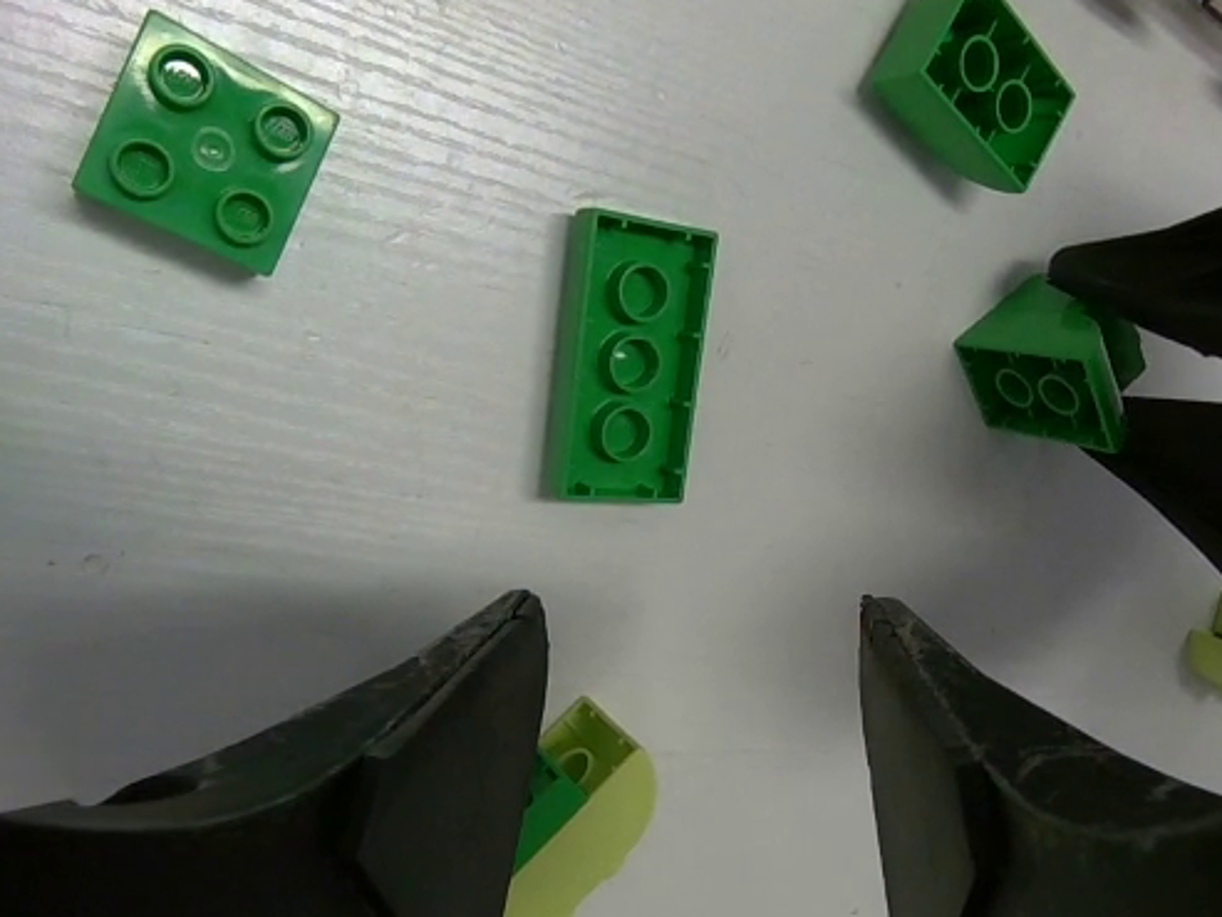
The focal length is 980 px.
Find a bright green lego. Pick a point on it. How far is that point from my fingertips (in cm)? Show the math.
Where the fingertips would meet: pixel (700, 616), depth ≈ 14.9 cm
Bright green lego: pixel (204, 149), depth ≈ 16.0 cm
Forward = object depth - fingertip depth = 16.0 - 14.9 = 1.1 cm
Right of the fingertips ≈ -8.3 cm
Down from the fingertips ≈ -7.6 cm
Straight-line distance = sqrt(forward^2 + right^2 + down^2) = sqrt(1.1^2 + (-8.3)^2 + (-7.6)^2) = 11.3 cm
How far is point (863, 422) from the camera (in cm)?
27.4
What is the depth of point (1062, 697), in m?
0.352
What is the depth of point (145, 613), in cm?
18.8
